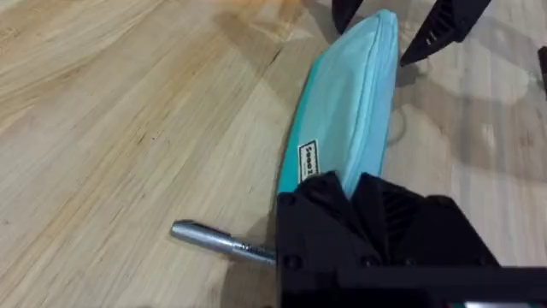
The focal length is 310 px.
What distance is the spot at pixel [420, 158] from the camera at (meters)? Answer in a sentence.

The spot at pixel [420, 158] is at a depth of 0.330 m.

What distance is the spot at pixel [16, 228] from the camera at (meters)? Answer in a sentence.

The spot at pixel [16, 228] is at a depth of 0.199 m.

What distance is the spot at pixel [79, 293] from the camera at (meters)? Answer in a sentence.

The spot at pixel [79, 293] is at a depth of 0.190 m.

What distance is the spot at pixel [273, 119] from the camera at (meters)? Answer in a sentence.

The spot at pixel [273, 119] is at a depth of 0.301 m.

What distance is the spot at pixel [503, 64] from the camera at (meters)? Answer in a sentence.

The spot at pixel [503, 64] is at a depth of 0.481 m.

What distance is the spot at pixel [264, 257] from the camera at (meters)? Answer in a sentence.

The spot at pixel [264, 257] is at a depth of 0.225 m.

